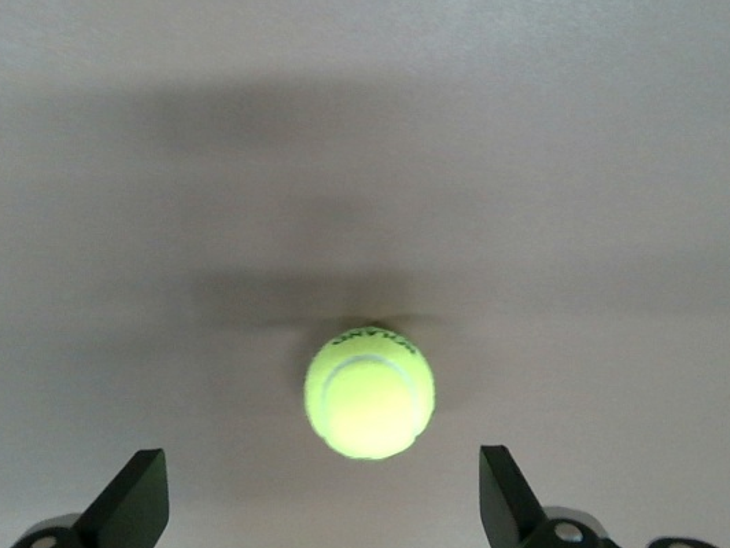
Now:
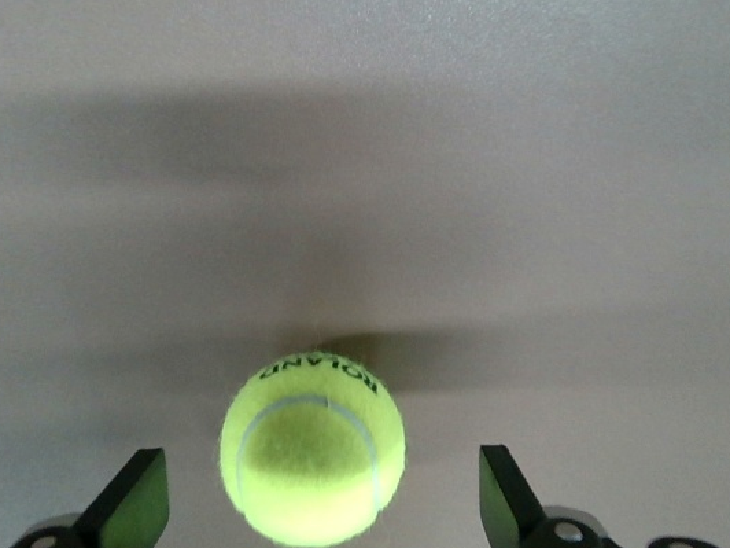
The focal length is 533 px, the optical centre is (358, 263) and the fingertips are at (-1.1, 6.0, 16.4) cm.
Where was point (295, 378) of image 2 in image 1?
[359, 344]
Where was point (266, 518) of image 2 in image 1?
[340, 439]
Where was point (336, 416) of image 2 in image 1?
[388, 370]
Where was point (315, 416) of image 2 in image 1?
[374, 370]
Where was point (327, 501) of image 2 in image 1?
[380, 426]
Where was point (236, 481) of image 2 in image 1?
[319, 415]
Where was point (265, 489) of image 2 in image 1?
[340, 419]
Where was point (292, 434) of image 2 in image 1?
[359, 382]
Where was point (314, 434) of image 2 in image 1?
[374, 382]
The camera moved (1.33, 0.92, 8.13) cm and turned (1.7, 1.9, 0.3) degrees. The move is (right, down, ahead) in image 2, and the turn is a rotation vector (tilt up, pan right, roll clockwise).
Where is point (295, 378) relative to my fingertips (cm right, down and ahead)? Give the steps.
In image 1: (359, 344)
Lens distortion: small
Without the rotation = (359, 344) rotated by (-1.7, -1.9, -0.3) degrees = (342, 360)
Shift in x = 342 − 295 = 47 px
Pixels from centre = 342 − 358 = -16 px
Depth = (focal length × move right − pixels from centre × move ahead) / shift = (533 × 1.33 − (-16) × 8.13) / 47 = (708.89 − (-130.08)) / 47 = 838.97 / 47 = 17.9 cm
Right of the camera = (x − centre x) × depth / focal length = (295 − 358) × 17.9 / 533 = -2.1 cm
Down from the camera = (y − centre y) × depth / focal length = (378 − 263) × 17.9 / 533 = 3.9 cm
Offset = (right, down, depth) − fingertips = (-2.1, 3.9, 17.9) − (-1.1, 6.0, 16.4) = (-1.0, -2.1, 1.5) cm
Would closing now pinch that exact spot? no
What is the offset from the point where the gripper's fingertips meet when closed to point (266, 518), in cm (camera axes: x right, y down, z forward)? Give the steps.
In image 1: (340, 439)
Lens distortion: small
Without the rotation = (340, 439) rotated by (-1.7, -1.9, -0.3) degrees = (323, 457)
Shift in y = 457 − 518 = -61 px
Pixels from centre = 457 − 263 = 194 px
Depth = (focal length × move down − pixels from centre × move ahead) / shift = (533 × 0.92 − 194 × 8.13) / (-61) = (490.36 − 1577.22) / (-61) = -1086.86 / (-61) = 17.8 cm
Right of the camera = (x − centre x) × depth / focal length = (266 − 358) × 17.8 / 533 = -3.1 cm
Down from the camera = (y − centre y) × depth / focal length = (518 − 263) × 17.8 / 533 = 8.5 cm
Offset = (right, down, depth) − fingertips = (-3.1, 8.5, 17.8) − (-1.1, 6.0, 16.4) = (-2.0, 2.5, 1.4) cm
Would closing now pinch that exact spot? no
